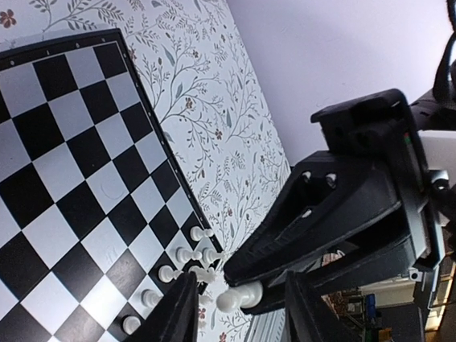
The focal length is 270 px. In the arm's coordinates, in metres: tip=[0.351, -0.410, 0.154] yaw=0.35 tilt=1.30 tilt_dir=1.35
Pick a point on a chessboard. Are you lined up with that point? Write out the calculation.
Chessboard: at (92, 208)
Where the gripper would land, going straight down: (69, 266)
Error right in the image ≈ 0.013 m
Error up in the image ≈ 0.046 m
Image right, in the arm's axes = (cos(yaw), sin(yaw)) = (cos(0.35), sin(0.35)) = (0.939, 0.343)
Image up, in the arm's axes = (-sin(yaw), cos(yaw)) = (-0.343, 0.939)
Move = error right × image right + error up × image up = 0.013 × (0.939, 0.343) + 0.046 × (-0.343, 0.939) = (-0.004, 0.048) m
Goal = tip + move = (0.351, -0.410) + (-0.004, 0.048) = (0.347, -0.362) m
Distance to move = √((-0.004)² + 0.048²) = 0.048 m
Lined up (within 0.02 m)? 0.048 ≥ 0.02, so no
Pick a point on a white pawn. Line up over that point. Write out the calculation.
White pawn: at (198, 233)
Where the gripper would land, going straight down: (69, 266)
Error right in the image ≈ 0.137 m
Error up in the image ≈ 0.052 m
Image right, in the arm's axes = (cos(yaw), sin(yaw)) = (cos(0.35), sin(0.35)) = (0.939, 0.343)
Image up, in the arm's axes = (-sin(yaw), cos(yaw)) = (-0.343, 0.939)
Move = error right × image right + error up × image up = 0.137 × (0.939, 0.343) + 0.052 × (-0.343, 0.939) = (0.111, 0.096) m
Goal = tip + move = (0.351, -0.410) + (0.111, 0.096) = (0.462, -0.314) m
Distance to move = √(0.111² + 0.096²) = 0.147 m
Lined up before the move (within 0.02 m)? 0.147 ≥ 0.02, so no
